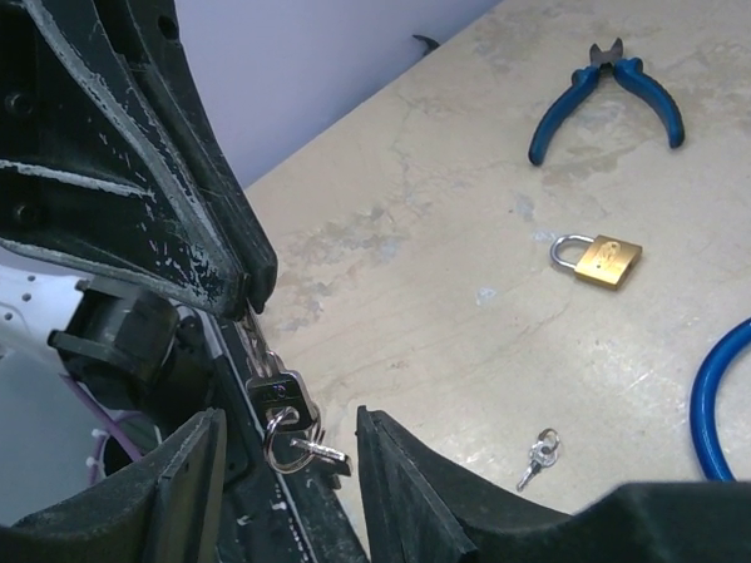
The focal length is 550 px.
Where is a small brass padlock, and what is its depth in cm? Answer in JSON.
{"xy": [608, 257], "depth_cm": 38.5}
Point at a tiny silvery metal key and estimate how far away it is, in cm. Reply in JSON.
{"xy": [546, 448], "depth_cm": 34.2}
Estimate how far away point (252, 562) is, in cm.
38.9
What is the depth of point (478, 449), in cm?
36.4
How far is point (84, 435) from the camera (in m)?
0.55
